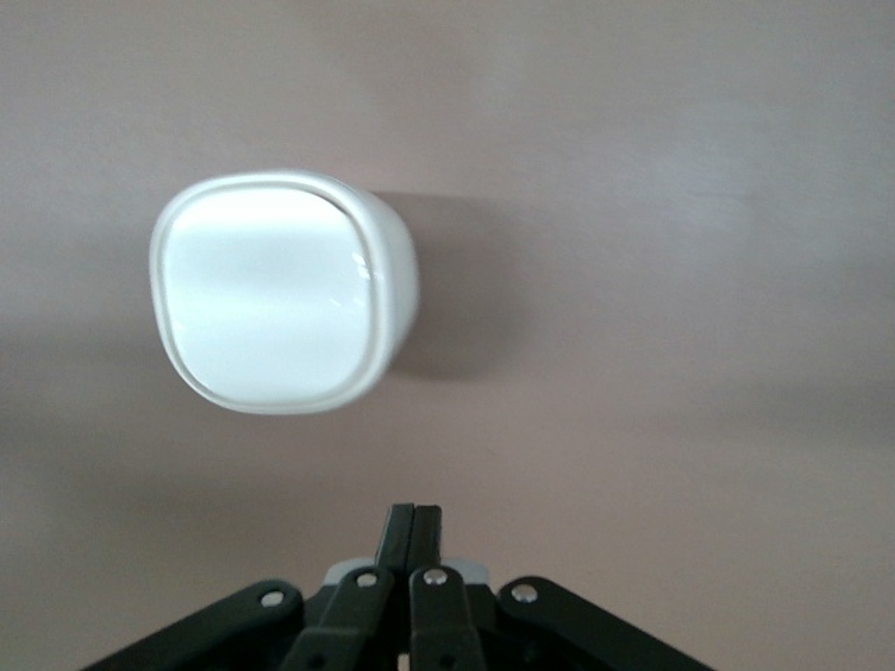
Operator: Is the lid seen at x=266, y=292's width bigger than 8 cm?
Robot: yep
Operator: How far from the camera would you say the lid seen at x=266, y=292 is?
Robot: 29 cm
